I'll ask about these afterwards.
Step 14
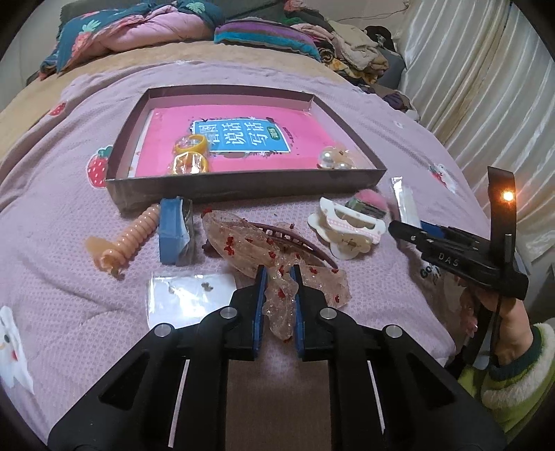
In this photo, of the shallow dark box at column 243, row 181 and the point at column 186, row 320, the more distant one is the shallow dark box at column 243, row 181.
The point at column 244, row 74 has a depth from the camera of 44.0 cm.
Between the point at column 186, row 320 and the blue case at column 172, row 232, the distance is 5.9 cm.
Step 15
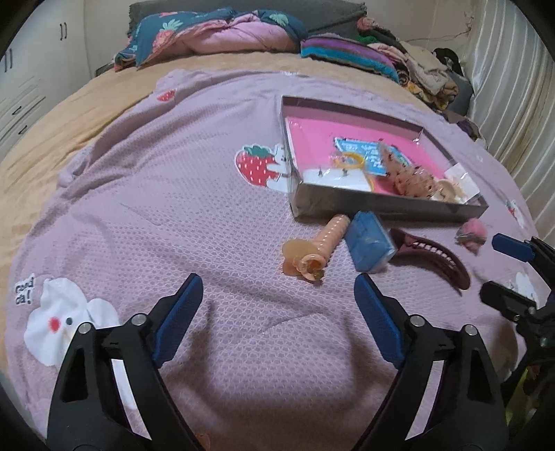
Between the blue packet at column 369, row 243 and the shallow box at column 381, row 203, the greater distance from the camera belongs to the shallow box.
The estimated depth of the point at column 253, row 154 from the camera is 24.4 cm.
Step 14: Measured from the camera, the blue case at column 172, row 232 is 13.0 cm away.
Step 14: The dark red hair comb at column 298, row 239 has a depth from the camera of 14.8 cm.
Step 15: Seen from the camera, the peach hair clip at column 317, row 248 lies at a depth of 15.4 cm.
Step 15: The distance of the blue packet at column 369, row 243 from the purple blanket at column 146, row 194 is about 21.3 cm.
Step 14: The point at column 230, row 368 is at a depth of 11.2 cm.
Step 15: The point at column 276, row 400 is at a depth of 9.8 cm.
